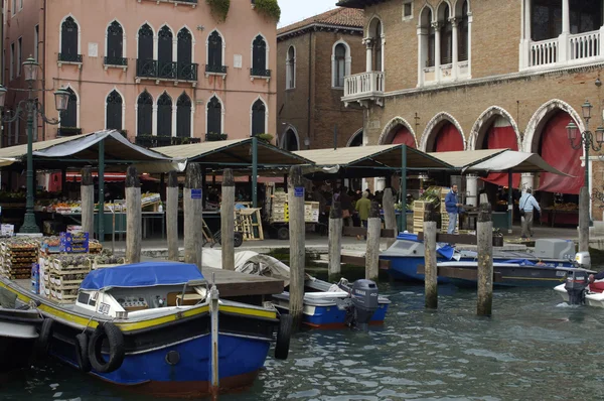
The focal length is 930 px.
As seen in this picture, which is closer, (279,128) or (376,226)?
(376,226)

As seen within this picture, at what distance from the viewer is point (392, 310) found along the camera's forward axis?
16234 mm

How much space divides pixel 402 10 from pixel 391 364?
21989 millimetres

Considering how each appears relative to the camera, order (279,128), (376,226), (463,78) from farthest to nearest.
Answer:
(279,128) → (463,78) → (376,226)

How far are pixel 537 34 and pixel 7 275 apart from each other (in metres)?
18.9

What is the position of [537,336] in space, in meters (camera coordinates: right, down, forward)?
(3.54, 2.04, 14.02)

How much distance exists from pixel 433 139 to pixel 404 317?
1686 cm

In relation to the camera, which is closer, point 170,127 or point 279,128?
point 170,127

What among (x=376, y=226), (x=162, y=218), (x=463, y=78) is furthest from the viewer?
(x=463, y=78)

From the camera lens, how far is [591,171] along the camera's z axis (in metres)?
25.5

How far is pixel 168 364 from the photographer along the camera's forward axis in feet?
33.6

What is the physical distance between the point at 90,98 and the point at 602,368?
2379cm

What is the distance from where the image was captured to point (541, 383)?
11.2 meters

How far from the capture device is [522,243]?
73.9ft

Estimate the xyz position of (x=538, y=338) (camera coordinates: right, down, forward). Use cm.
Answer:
(352, 205, 1388)

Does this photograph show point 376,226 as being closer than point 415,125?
Yes

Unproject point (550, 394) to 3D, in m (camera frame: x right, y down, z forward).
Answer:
(2.87, 2.24, 10.74)

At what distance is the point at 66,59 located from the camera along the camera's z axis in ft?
104

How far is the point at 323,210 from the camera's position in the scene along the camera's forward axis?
2708 centimetres

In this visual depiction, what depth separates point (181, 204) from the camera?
24062mm

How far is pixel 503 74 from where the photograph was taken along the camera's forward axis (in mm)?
28062

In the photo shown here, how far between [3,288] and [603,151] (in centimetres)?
1817

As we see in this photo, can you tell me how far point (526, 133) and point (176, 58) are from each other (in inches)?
514
